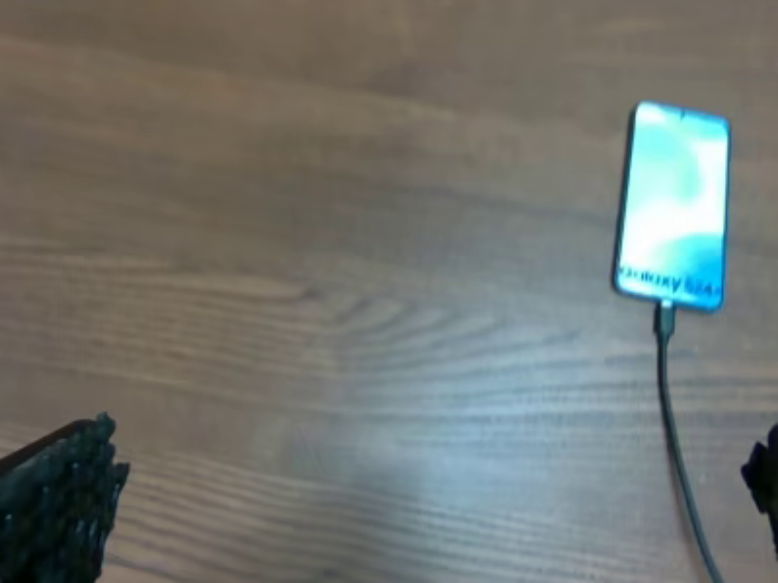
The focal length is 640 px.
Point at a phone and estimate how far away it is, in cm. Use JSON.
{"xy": [675, 186], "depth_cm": 46.6}
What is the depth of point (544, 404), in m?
0.409
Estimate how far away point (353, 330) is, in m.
0.422
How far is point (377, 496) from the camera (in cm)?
38.3
